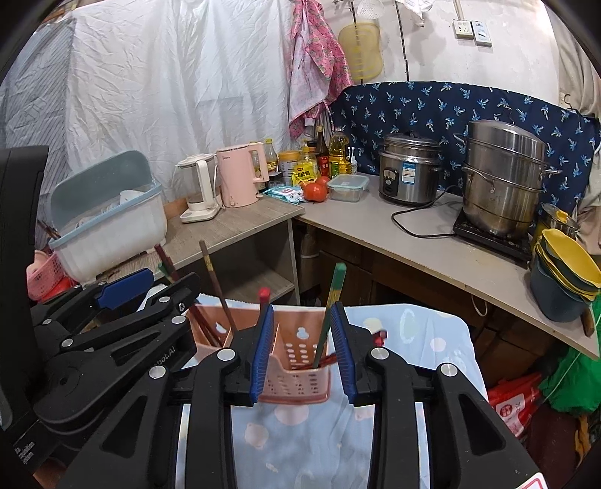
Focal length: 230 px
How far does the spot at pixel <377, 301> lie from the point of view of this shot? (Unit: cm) The spot at pixel <377, 301> sits about 88.9 centimetres away.
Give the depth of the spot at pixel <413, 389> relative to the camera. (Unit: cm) Close to 6.2 centimetres.
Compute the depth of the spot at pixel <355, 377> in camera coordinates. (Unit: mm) I'd say 69 millimetres.
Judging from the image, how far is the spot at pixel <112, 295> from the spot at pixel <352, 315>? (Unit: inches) I get 14.8 inches.
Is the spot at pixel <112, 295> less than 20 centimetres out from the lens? Yes
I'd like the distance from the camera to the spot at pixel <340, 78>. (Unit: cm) It's roughly 98.4 centimetres from the lens.
